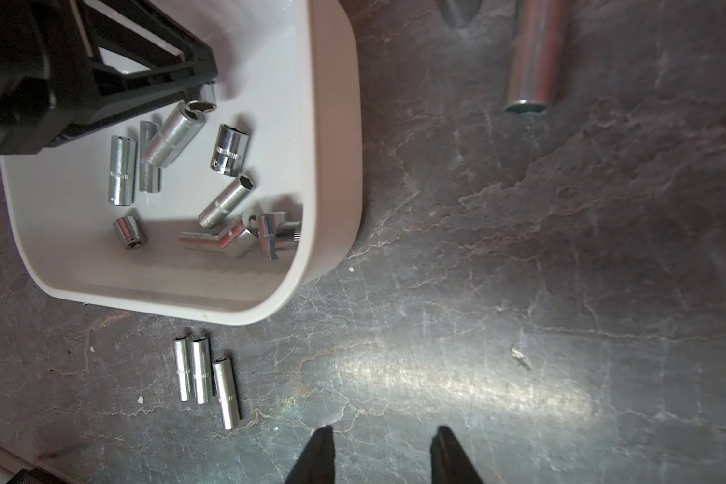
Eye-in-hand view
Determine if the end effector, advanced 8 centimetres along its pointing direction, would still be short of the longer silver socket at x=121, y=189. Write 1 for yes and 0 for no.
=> 1
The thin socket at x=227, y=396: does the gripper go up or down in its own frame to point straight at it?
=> Move down.
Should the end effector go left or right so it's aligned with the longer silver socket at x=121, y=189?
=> The answer is left.
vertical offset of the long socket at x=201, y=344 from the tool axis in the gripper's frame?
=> Shift 7.2 centimetres down.
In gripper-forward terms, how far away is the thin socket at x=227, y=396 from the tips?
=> It's 10.9 centimetres.
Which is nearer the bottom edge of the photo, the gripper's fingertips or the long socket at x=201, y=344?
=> The gripper's fingertips are closer to the bottom edge than the long socket at x=201, y=344.
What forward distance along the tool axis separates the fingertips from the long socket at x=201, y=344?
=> Close to 13.1 centimetres.
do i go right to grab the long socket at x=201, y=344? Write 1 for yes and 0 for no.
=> 0
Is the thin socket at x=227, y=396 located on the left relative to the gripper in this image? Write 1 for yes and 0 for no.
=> 1
